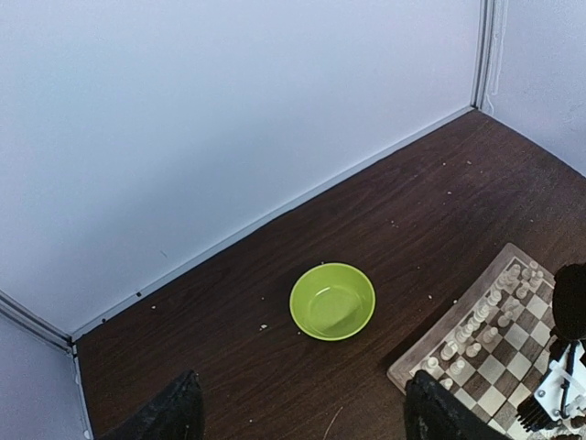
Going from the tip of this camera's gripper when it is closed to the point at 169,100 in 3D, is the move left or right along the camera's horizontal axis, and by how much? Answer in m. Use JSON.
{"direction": "left", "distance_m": 0.183}

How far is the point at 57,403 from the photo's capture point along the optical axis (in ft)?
1.207

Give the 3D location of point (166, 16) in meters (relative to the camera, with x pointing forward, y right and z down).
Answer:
(0.300, -0.170, -0.267)

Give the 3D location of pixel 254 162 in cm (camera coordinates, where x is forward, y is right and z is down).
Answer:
(51.5, -8.1, -11.3)

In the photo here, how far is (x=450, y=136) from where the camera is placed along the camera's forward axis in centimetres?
64.9

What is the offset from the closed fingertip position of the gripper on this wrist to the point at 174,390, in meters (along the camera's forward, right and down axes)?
(-0.017, -0.038, -0.006)

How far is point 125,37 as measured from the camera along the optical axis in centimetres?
29.0

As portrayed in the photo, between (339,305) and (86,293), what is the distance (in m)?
0.459

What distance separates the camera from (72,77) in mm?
281

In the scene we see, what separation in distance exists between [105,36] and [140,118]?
12.6 cm

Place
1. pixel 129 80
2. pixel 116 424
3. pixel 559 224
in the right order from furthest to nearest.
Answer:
pixel 559 224 > pixel 116 424 > pixel 129 80

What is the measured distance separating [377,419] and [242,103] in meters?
0.480

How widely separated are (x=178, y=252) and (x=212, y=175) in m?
0.165

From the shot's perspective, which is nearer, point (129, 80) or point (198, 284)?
point (129, 80)

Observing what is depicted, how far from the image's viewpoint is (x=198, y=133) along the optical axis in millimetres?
429

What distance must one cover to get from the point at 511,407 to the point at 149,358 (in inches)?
20.92

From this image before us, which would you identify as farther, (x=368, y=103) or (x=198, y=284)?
(x=368, y=103)

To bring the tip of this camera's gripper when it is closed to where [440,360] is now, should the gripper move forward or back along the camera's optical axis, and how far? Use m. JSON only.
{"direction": "forward", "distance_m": 0.247}

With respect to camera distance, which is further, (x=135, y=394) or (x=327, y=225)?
(x=327, y=225)

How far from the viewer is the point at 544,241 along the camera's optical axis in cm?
43.2

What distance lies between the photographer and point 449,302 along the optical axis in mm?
411

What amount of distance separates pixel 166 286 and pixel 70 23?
0.451 metres

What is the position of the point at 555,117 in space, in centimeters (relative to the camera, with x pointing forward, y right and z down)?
(55.2, 62.9, -27.5)

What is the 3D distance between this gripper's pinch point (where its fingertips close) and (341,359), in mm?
329

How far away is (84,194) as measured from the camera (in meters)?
0.380

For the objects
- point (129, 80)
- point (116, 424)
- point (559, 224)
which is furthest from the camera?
point (559, 224)

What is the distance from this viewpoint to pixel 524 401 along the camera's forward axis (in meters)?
0.203
